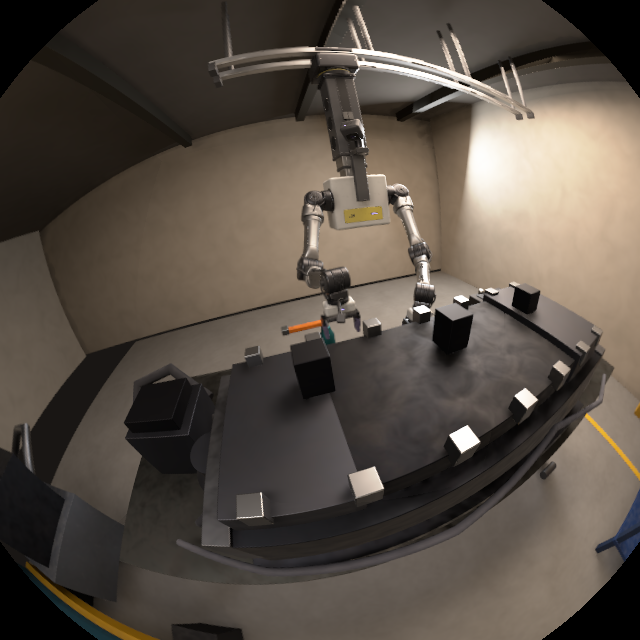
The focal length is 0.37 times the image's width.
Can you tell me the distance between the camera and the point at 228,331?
3377 millimetres

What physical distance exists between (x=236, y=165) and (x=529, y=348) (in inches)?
155.02

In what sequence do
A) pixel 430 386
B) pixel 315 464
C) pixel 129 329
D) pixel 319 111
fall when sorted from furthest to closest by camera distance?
pixel 129 329 → pixel 319 111 → pixel 430 386 → pixel 315 464

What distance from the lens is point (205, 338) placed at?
10.804 feet

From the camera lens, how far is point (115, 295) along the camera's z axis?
3267 millimetres

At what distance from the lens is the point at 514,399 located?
26.3cm

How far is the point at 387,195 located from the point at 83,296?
557.3 cm

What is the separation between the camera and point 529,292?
432 mm

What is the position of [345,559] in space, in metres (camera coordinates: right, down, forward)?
(0.052, 0.489, 0.297)

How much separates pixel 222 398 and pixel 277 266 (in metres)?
3.502

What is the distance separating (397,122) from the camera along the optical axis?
9.713 ft

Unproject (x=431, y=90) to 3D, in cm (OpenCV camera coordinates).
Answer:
(146.3, -301.2, 175.5)

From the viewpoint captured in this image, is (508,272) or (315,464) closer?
(315,464)

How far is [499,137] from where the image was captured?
5.919 feet

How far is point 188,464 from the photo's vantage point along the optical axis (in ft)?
1.872

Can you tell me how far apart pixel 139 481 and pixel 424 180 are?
5116 millimetres

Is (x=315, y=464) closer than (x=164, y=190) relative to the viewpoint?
Yes

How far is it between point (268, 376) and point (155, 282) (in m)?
4.129

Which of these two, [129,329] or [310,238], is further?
[129,329]

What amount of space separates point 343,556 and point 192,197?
414.7 cm

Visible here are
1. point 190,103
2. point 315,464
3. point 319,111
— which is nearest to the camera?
point 315,464

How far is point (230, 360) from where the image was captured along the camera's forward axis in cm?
268.8

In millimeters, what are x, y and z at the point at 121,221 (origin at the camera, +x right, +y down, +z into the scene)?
(-3425, -1699, 2764)
